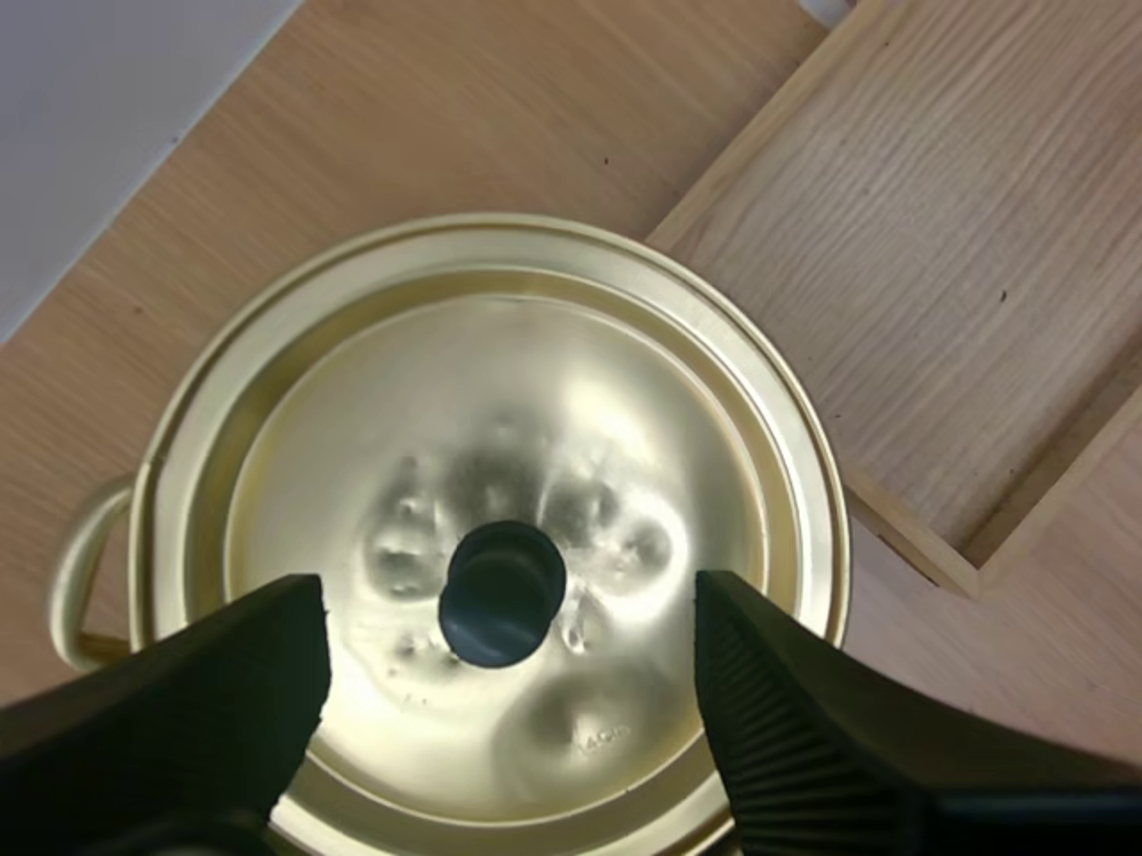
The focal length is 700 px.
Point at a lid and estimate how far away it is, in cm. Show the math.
Pixel: (454, 375)
Endpoints: (134, 535), (846, 535)
Apparent span = 846 - 134 = 712 px
True span ≈ 16.6 cm
Distance = focal length · true span / apparent span = 700 · 16.6 / 712 = 16.3 cm
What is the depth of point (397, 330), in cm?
15.4
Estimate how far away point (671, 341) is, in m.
0.154
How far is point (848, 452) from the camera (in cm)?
23.9
